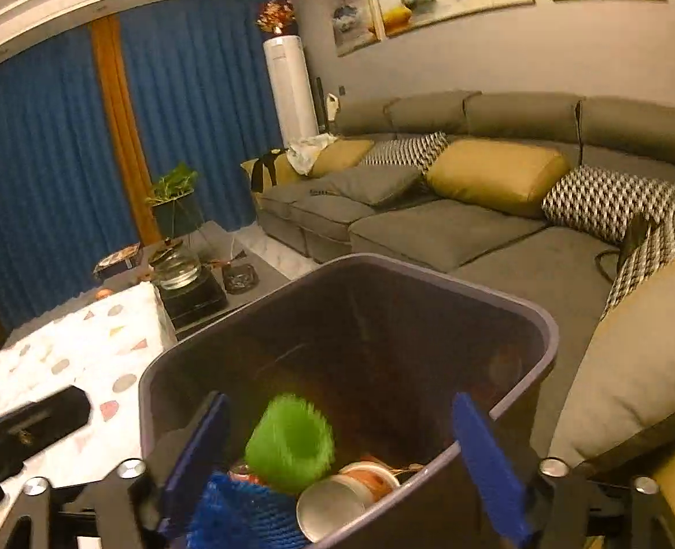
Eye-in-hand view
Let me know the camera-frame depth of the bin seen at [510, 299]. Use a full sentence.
From the lens, the bin seen at [510, 299] is about 0.194 meters away.

